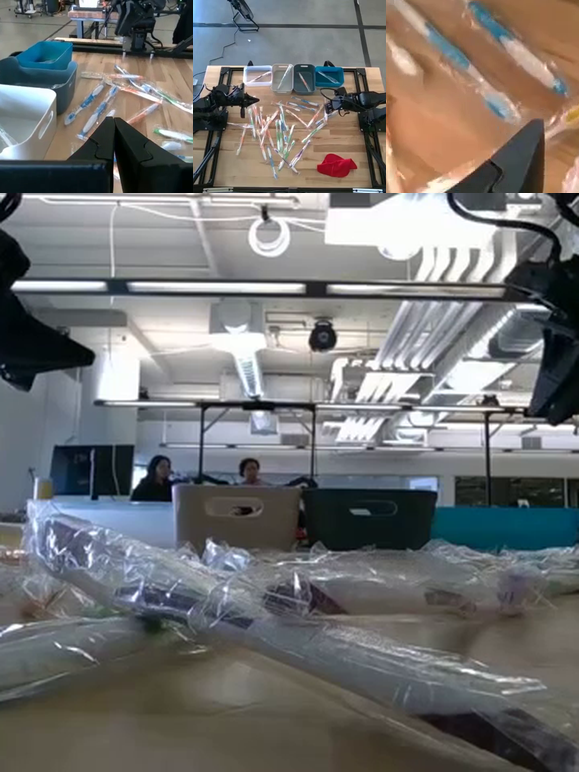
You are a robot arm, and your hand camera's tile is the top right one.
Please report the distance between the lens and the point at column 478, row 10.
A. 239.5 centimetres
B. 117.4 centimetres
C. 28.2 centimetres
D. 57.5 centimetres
C.
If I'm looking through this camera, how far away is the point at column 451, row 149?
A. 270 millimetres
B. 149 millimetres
A.
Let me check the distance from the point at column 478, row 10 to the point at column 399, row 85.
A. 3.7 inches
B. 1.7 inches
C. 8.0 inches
A.
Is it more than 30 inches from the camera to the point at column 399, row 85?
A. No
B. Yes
A.
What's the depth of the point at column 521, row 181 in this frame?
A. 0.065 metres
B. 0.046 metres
A.
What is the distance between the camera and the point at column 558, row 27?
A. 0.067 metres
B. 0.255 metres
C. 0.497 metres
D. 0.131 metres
B.
